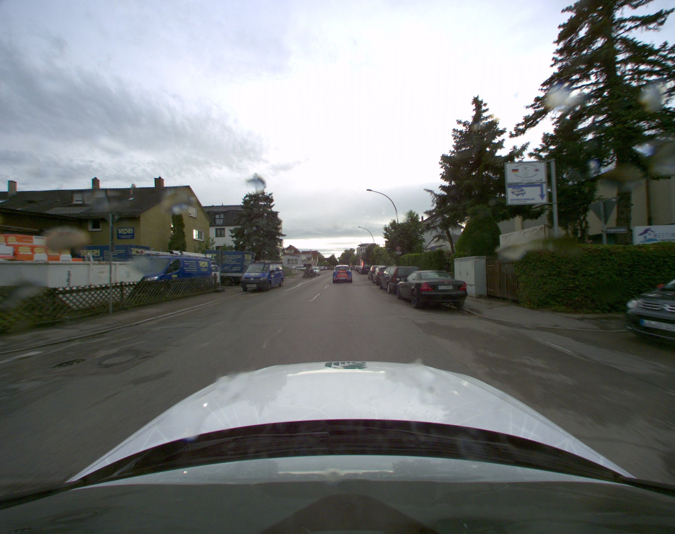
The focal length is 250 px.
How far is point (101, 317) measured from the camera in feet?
28.1

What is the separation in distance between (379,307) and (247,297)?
7983 mm

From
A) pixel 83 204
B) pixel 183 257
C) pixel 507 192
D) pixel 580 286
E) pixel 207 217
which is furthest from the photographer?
pixel 207 217

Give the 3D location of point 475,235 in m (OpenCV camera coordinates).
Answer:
(6.59, -1.44, 12.44)

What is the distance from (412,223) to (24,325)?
26.8 metres

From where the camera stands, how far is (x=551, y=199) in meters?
8.93

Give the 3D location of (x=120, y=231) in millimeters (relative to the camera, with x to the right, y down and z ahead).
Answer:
(-19403, -2928, 22101)

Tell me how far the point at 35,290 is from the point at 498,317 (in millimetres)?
14690

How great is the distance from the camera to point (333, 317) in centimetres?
725

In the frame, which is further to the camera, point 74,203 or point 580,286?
point 74,203

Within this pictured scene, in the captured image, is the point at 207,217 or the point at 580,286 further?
the point at 207,217

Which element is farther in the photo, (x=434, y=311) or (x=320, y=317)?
(x=434, y=311)

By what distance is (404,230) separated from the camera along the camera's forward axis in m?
27.6

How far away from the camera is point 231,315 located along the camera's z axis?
8.31 m

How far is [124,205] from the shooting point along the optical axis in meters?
23.7

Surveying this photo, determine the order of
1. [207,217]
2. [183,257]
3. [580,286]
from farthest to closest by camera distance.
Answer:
[207,217]
[183,257]
[580,286]

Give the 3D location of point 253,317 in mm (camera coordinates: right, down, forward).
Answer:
(-2736, 1574, 7802)

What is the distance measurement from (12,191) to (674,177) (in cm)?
5435

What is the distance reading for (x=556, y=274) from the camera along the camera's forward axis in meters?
7.26

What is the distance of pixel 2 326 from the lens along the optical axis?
6.88 meters

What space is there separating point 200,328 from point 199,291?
33.1 feet

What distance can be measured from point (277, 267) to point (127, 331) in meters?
13.5

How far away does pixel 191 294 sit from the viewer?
14.4 meters
